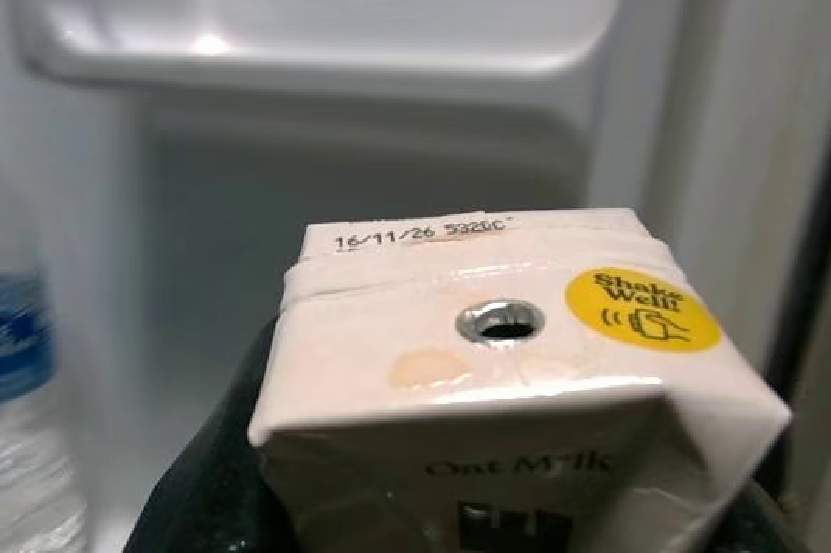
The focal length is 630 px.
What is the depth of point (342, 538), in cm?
6.2
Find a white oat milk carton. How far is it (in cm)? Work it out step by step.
Pixel: (518, 342)
Edges: (253, 443), (771, 443)
Apparent size = 771 - 253 = 518 px
True size ≈ 4.5 cm
Distance from the camera = focal length * true size / apparent size = 630 * 4.5 / 518 = 5.5 cm
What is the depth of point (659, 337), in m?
0.057
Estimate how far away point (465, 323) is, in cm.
6.1
